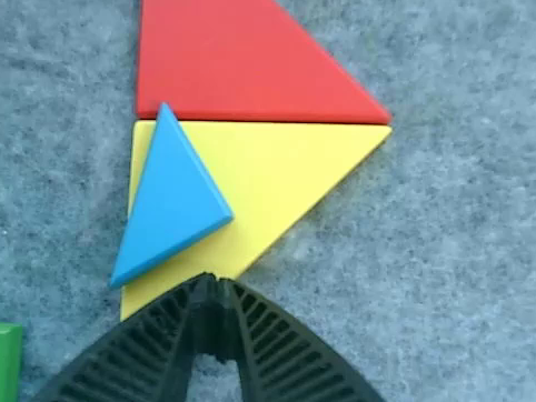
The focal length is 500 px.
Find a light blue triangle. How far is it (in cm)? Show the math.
Position in the image: (180, 207)
Endpoints: (136, 194), (228, 221)
Size in the image = √((228 - 136)² + (221 - 194)²) = 96 px
Real size ≈ 2.3 cm
Depth = focal length × real size / size in the image = 500 × 2.3 / 96 = 12.0 cm
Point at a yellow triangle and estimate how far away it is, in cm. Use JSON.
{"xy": [271, 170], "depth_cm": 12.7}
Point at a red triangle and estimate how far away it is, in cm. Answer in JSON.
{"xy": [225, 54], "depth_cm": 13.3}
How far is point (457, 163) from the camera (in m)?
0.135
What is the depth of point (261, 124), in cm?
12.8
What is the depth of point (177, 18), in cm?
13.6
